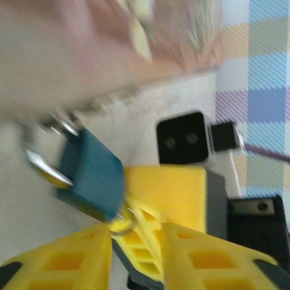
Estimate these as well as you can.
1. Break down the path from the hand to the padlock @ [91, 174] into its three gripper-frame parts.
0.6 inches to the left, 1.0 inches up, 0.1 inches forward
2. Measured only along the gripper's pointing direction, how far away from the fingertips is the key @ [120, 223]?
Roughly 0.4 inches
